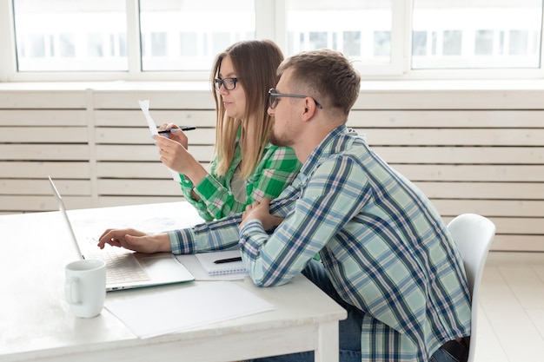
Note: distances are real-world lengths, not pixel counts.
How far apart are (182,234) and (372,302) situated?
50 cm

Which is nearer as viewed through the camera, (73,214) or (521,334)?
(73,214)

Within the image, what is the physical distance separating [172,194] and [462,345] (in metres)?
2.53

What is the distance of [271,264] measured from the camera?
1.57m

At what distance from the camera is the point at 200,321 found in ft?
4.61

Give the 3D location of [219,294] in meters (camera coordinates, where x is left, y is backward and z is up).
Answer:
(0.11, -1.55, -0.24)

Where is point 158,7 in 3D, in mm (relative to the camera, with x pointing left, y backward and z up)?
(660, -4367, 1012)

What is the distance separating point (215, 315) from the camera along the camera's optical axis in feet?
4.70

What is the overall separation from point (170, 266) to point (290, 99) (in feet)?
1.60

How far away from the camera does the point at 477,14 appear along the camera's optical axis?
4.25 metres

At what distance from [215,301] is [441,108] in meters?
2.59

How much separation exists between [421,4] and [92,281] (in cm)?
329

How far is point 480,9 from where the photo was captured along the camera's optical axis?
424cm

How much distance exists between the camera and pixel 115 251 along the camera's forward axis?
6.16 ft

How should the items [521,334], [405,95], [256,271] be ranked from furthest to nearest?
1. [405,95]
2. [521,334]
3. [256,271]

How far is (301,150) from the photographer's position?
183 centimetres

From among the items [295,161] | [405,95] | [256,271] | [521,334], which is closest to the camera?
[256,271]

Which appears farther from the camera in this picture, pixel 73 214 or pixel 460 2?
pixel 460 2

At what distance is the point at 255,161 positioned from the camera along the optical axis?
2268mm

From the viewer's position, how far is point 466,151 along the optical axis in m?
3.86

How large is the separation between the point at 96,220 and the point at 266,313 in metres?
0.89

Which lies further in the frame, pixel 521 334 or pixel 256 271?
pixel 521 334

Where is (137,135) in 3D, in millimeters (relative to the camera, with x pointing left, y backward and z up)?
(718, -4012, 242)
